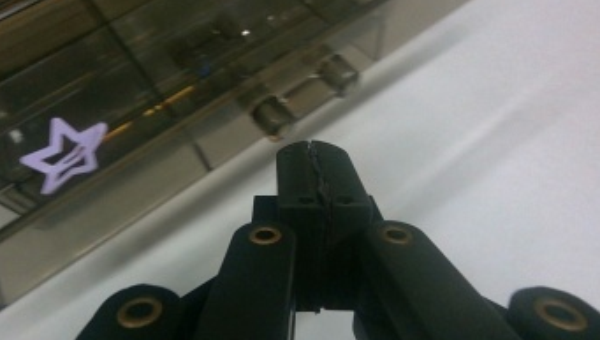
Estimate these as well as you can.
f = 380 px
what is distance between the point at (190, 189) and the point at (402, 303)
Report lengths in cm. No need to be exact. It's about 16 centimetres.
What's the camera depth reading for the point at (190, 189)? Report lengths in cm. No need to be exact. Approximately 20 centimetres.
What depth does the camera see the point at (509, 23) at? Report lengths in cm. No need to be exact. The point at (509, 23) sits about 24 centimetres away.
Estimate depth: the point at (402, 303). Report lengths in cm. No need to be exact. I'd estimate 6 centimetres.
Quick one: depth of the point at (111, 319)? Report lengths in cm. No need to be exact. Somewhere near 5 centimetres.
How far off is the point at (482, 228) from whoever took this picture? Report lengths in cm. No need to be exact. That's 18 centimetres.
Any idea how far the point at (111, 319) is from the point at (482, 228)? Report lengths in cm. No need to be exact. That's roughly 16 centimetres.
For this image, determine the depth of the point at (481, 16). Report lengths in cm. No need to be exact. 24 centimetres or so.
